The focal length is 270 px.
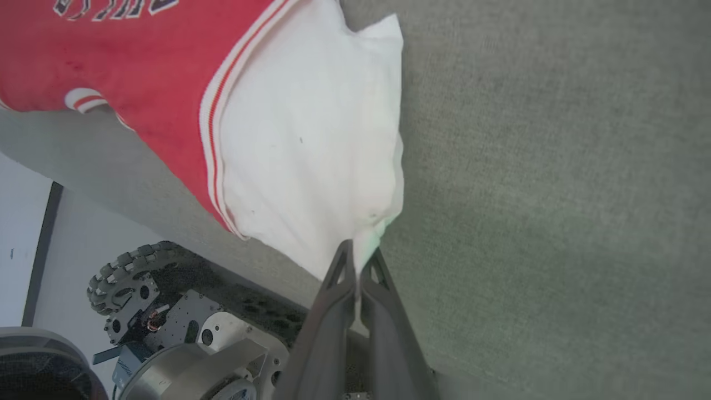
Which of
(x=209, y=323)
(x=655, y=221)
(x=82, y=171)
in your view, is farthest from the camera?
(x=209, y=323)

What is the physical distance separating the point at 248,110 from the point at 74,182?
26.2cm

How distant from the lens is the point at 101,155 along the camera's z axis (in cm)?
26.2

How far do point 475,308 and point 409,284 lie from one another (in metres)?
0.035

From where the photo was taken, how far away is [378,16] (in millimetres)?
160

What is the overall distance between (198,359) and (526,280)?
38.7cm

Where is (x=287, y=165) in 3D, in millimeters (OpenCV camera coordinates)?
(-42, -34, 168)

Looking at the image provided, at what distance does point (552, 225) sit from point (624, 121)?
5.7cm

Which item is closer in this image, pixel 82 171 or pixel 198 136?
pixel 198 136

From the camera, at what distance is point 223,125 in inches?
7.39

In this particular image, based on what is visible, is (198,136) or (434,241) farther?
(198,136)

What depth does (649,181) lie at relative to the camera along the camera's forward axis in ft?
0.392

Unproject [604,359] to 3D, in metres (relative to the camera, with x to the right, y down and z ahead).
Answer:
(0.114, 0.064, 0.120)

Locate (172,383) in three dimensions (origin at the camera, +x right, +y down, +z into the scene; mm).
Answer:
(-210, 186, 304)

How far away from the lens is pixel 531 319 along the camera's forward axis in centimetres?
13.2

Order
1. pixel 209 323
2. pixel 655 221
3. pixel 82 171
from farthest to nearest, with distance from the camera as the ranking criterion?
pixel 209 323 > pixel 82 171 > pixel 655 221

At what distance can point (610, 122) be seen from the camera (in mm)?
124

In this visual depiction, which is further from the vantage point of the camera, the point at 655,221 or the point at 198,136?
the point at 198,136

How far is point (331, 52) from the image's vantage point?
0.155 meters

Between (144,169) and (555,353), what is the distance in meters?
0.322

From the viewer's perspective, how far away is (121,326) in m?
0.449

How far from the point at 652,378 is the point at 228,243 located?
256 mm

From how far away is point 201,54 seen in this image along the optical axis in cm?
19.1
